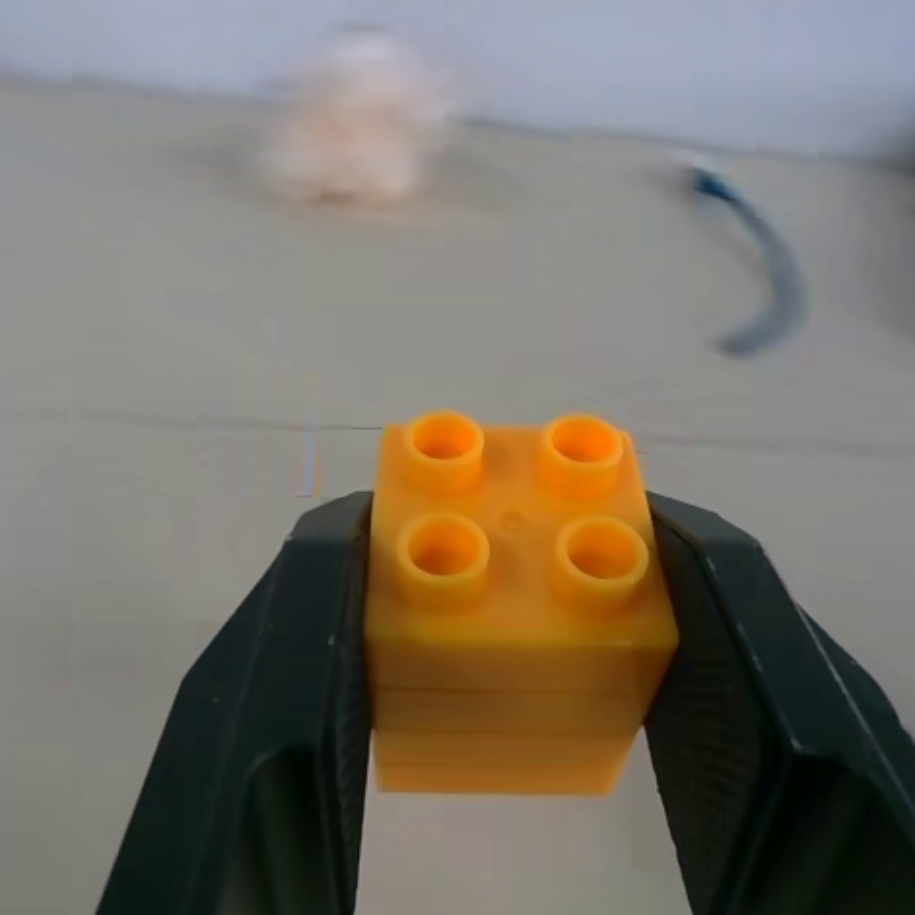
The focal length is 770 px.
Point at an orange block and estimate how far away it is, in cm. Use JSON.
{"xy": [508, 603], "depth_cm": 7.7}
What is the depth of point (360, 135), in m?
0.408
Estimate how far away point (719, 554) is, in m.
0.075
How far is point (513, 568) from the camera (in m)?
0.080
